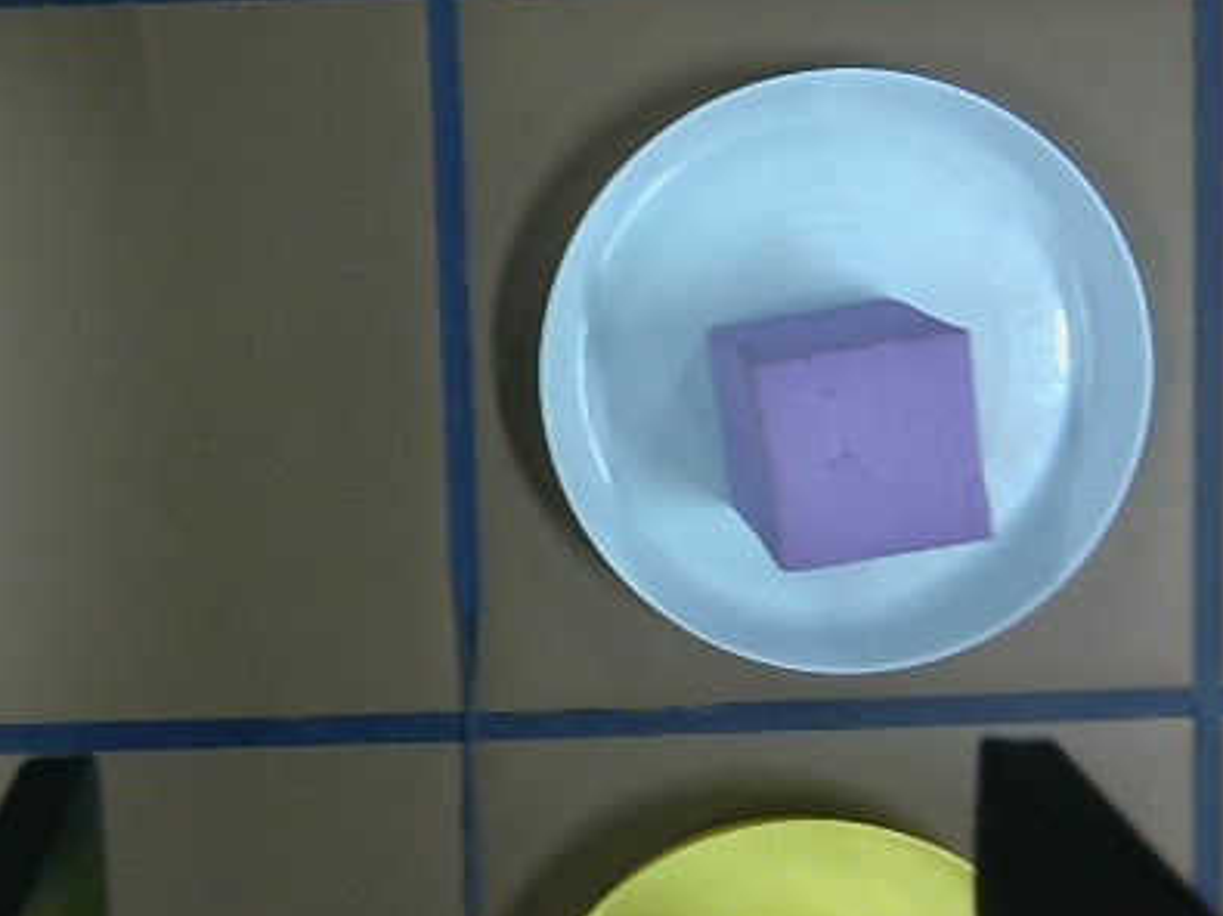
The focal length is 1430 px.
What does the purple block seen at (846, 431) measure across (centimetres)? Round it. about 7 cm
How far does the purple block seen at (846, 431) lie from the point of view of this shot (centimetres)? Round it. about 40 cm
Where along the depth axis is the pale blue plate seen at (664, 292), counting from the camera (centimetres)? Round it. about 45 cm
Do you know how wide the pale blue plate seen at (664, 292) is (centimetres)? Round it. about 19 cm
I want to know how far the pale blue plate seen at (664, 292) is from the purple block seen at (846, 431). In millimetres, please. about 76 mm
